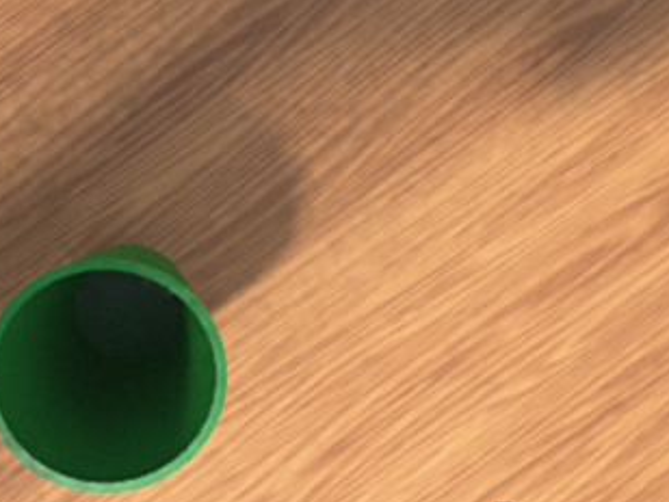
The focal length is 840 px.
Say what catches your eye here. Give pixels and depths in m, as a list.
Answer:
- cup [105, 373]: 0.294 m

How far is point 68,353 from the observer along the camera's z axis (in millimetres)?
285

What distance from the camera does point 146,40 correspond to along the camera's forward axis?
300mm

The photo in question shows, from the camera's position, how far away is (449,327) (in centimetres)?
33.7

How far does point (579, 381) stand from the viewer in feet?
1.149

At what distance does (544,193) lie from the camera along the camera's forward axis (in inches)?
13.20
